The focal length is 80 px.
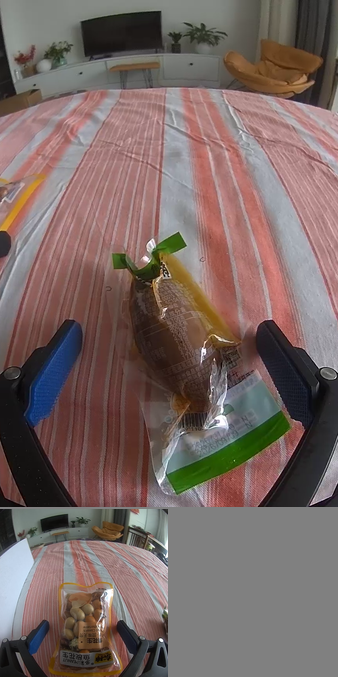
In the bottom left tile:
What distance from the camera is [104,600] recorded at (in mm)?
113

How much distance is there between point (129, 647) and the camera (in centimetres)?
6.1

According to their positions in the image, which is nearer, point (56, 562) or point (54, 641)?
point (54, 641)

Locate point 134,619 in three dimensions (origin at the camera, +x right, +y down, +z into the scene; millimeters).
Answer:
(88, 44, 112)

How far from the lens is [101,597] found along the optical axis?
4.47 inches

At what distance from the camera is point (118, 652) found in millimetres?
82

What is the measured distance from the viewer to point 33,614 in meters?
0.12

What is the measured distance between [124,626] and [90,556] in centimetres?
21.9

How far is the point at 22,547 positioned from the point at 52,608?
18.7cm

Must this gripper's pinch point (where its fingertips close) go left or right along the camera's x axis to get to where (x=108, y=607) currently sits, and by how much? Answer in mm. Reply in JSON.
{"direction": "right", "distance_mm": 40}

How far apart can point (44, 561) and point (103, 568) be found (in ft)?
0.61

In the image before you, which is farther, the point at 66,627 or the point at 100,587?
the point at 100,587

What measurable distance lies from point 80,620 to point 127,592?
4.57 inches

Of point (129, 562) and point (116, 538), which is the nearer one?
point (129, 562)

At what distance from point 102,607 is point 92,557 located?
183 mm

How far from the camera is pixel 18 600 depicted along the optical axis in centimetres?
13.2

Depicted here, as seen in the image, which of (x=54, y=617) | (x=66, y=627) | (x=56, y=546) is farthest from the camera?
(x=56, y=546)

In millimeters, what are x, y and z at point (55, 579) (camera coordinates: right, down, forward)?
(-63, -30, 167)

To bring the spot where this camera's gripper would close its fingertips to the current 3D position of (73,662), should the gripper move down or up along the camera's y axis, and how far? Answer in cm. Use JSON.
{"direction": "down", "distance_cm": 2.7}

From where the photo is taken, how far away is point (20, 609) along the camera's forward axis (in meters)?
0.12

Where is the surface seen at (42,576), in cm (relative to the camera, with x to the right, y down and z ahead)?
(-10.1, -4.0, 17.4)

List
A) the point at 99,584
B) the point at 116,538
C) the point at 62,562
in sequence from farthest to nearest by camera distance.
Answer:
the point at 116,538, the point at 62,562, the point at 99,584

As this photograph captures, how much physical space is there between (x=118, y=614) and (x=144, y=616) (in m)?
0.06

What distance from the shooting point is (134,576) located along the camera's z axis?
182mm

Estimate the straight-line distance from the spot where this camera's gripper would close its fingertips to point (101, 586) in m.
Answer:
0.06

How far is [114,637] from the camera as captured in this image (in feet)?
0.32

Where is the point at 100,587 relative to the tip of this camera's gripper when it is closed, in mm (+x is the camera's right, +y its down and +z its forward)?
(30, -51, 1)
